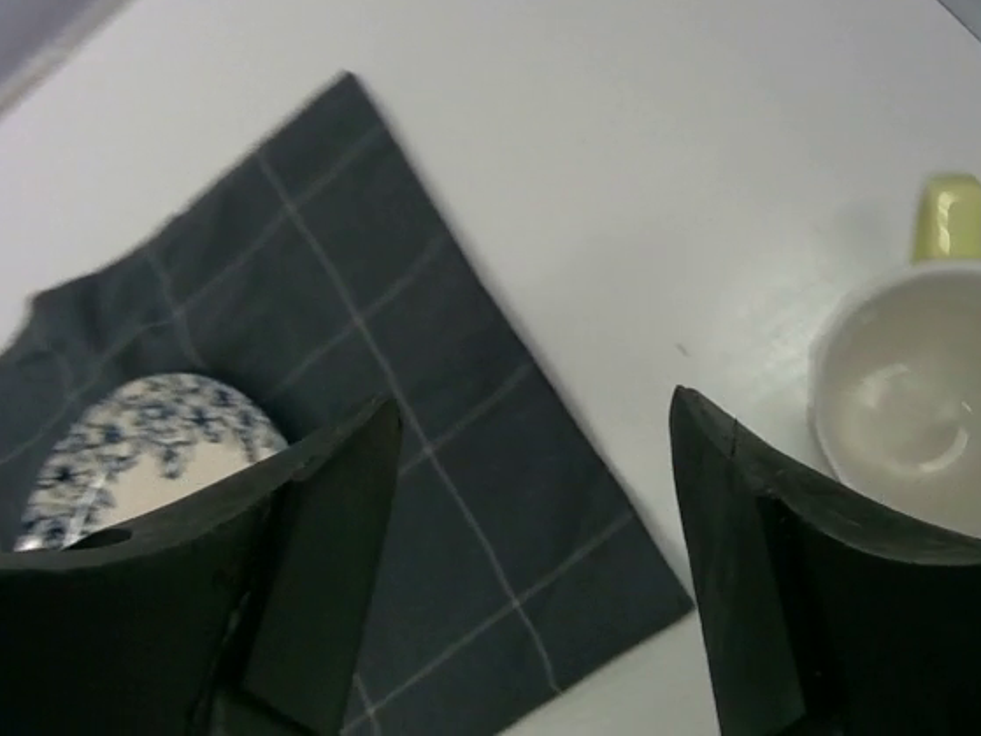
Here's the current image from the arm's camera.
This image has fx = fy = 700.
Q1. In this image, how far are the gripper's fingertips from the cloth at (315, 287)?
1) 136 mm
2) 289 mm
A1. 2

Q2. I want to know how far the mug at (962, 410) is from the camera.
1) 293 mm
2) 493 mm
3) 174 mm
A2. 1

Q3. Compared with the jaws, is the mug at (962, 410) on the left or the right?
1) left
2) right
A3. 2

